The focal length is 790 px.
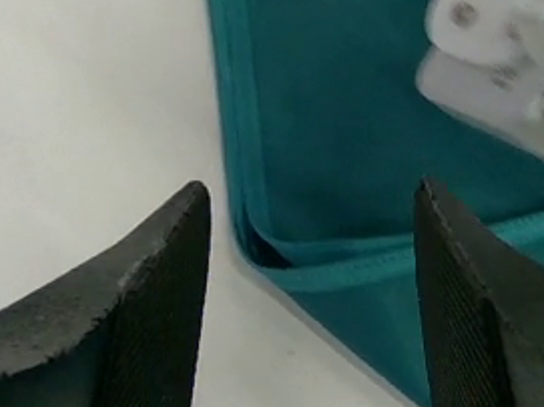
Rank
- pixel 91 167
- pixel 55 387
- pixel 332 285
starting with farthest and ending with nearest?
pixel 91 167, pixel 332 285, pixel 55 387

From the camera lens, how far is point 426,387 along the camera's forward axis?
263mm

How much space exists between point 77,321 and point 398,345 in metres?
0.190

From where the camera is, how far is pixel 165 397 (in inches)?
4.41

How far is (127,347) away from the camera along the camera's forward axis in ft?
0.298

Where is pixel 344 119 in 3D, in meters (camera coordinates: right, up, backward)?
(0.027, 0.031, -0.288)

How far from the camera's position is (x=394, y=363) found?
0.869 feet

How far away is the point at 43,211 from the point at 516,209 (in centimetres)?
17.0

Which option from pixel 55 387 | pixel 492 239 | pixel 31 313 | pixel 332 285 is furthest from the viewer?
pixel 332 285

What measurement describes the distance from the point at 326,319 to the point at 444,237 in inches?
6.25

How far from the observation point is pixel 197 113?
295 millimetres

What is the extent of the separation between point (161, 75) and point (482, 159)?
0.407ft

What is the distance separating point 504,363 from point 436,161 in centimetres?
21.1

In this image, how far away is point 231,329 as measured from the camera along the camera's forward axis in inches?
10.90

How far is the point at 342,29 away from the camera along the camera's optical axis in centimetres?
29.5

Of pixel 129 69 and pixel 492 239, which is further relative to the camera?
pixel 129 69

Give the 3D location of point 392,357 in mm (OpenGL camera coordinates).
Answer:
(40, -50, -265)

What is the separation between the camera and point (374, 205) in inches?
11.03

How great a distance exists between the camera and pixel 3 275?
0.288 m

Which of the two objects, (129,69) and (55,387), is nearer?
(55,387)

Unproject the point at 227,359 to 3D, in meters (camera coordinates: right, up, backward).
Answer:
(-0.015, -0.052, -0.275)

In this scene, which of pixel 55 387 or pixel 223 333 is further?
pixel 223 333

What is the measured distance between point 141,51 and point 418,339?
0.148 m
